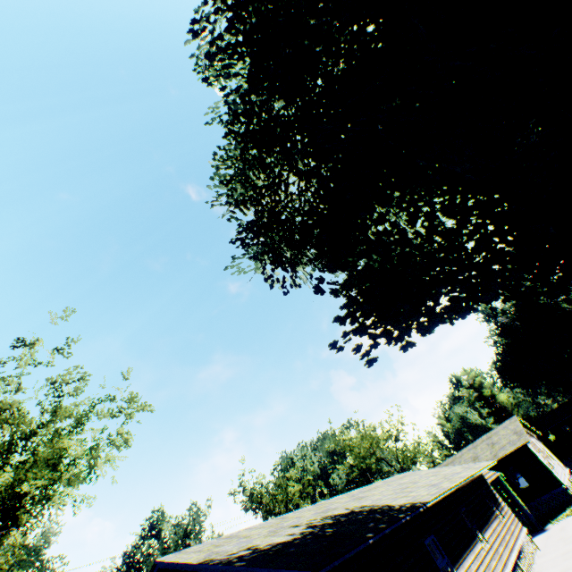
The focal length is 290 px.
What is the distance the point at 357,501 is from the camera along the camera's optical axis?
535 inches

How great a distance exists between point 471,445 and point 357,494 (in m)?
23.2

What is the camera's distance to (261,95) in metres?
11.7

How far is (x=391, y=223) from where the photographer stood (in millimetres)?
10688

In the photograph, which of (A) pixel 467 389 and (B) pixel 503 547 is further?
(A) pixel 467 389

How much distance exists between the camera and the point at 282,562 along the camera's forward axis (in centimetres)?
688

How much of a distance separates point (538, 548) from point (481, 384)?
71.3 meters

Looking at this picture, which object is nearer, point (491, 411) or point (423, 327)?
point (423, 327)

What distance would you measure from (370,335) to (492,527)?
50.9 ft

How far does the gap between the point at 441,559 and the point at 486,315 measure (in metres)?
73.6

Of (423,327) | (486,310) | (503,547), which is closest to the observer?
(423,327)

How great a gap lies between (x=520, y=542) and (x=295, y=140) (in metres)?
25.2

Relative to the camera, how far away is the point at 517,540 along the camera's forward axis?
16.2 m

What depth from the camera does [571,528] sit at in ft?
57.8

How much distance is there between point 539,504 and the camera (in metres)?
23.8

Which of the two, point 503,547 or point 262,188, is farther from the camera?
point 503,547

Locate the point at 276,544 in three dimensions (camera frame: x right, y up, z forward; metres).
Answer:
(-0.28, -7.78, 8.60)

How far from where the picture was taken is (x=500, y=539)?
594 inches

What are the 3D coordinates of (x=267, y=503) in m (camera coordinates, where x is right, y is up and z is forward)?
(-3.36, -39.85, 52.38)

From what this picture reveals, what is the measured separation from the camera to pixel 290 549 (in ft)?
25.9

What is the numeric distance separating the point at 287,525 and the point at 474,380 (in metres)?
87.5

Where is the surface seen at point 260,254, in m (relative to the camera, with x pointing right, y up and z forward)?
(-1.45, 1.81, 16.28)

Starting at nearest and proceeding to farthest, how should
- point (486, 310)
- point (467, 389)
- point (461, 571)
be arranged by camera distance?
point (461, 571), point (486, 310), point (467, 389)
